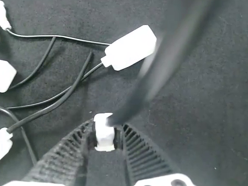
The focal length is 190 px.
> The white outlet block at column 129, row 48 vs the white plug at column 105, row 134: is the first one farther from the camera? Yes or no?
yes
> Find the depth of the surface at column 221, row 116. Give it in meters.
0.191
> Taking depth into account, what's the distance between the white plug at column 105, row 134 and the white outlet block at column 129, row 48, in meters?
0.095
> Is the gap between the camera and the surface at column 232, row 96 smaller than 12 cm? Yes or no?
no
